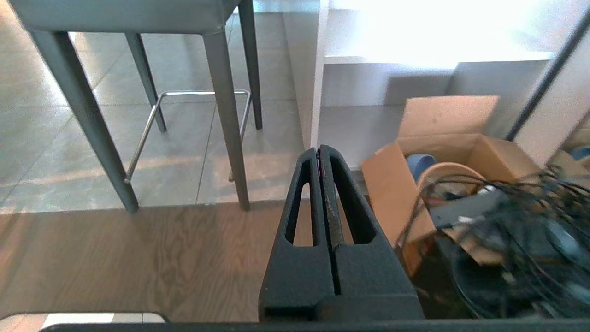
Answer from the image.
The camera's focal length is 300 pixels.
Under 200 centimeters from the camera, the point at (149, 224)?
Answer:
yes
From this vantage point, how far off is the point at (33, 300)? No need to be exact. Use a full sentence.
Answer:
The point at (33, 300) lies at roughly 70 centimeters from the camera.
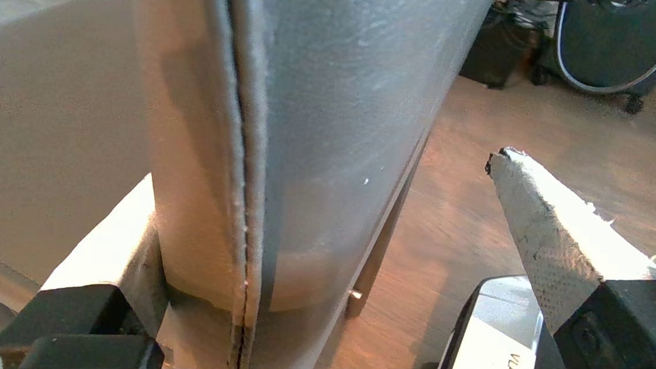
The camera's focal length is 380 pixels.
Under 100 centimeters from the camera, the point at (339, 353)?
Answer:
yes
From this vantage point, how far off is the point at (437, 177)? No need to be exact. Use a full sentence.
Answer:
The point at (437, 177) lies at roughly 119 centimeters from the camera.
